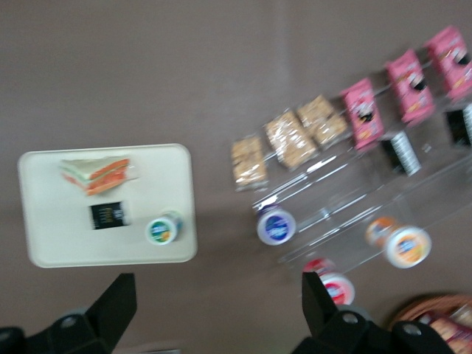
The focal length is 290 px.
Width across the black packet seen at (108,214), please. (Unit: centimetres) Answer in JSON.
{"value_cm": 6.8}
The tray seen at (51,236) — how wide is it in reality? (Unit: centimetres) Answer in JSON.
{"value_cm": 27.0}
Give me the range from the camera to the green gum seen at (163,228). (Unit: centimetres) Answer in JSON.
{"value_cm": 55.0}
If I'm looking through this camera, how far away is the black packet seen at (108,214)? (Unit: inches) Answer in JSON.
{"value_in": 24.1}
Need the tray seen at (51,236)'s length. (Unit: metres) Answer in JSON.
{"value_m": 0.390}
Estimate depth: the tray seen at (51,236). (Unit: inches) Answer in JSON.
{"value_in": 25.4}
